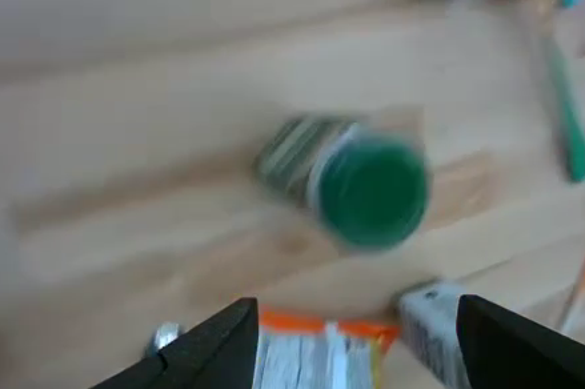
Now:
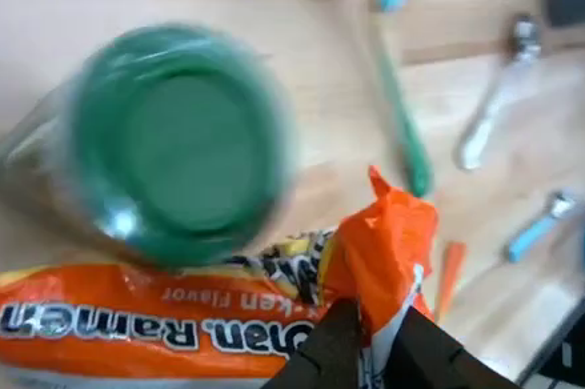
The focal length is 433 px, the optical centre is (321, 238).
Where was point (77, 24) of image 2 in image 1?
[315, 62]
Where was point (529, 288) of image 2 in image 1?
out of view
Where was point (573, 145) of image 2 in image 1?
out of view
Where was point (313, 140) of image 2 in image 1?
[476, 131]
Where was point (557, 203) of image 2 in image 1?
out of view
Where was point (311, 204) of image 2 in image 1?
[466, 183]
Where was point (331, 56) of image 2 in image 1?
[502, 58]
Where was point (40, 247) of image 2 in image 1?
[281, 203]
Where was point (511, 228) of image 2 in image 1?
out of view
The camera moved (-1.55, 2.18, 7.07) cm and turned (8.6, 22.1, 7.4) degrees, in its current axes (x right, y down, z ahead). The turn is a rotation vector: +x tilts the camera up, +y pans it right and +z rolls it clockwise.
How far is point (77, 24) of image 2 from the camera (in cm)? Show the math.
Same point in image 1: (315, 62)
Lens distortion: small
Corrected for the turn = (315, 62) rotated by (-8.6, -22.1, -7.4) degrees = (123, 135)
Disparity in y = 135 - 24 = 111 px
Pixels from centre = 135 - 238 = -103 px
Depth = (focal length * move down - pixels from centre * move ahead) / disparity = (433 * 2.18 - (-103) * 7.07) / 111 = (943.94 - (-728.21)) / 111 = 1672.15 / 111 = 15.1 cm
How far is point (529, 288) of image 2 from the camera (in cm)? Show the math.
Same point in image 1: out of view, so can't triangulate
Estimated depth ~ 46.3 cm
